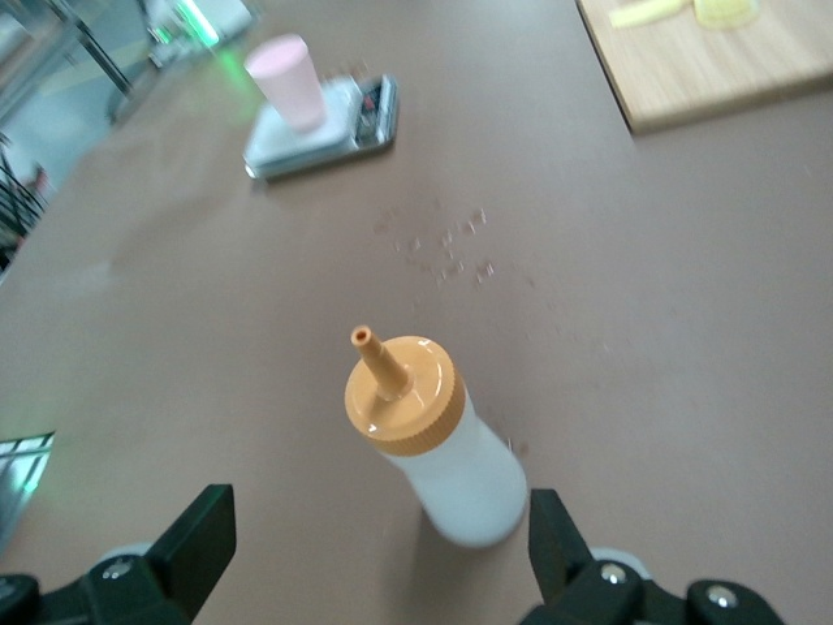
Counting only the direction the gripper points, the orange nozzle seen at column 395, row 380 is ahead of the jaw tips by 5.3 cm.
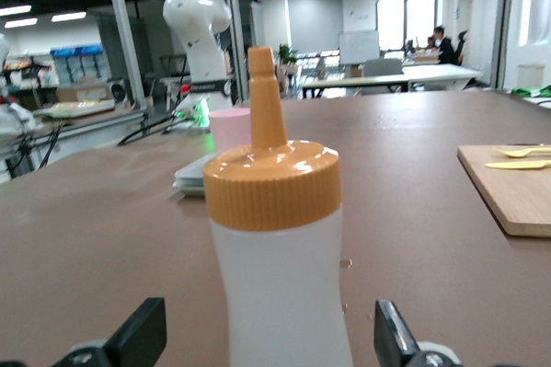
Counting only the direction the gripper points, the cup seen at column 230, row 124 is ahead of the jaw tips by 38.2 cm.
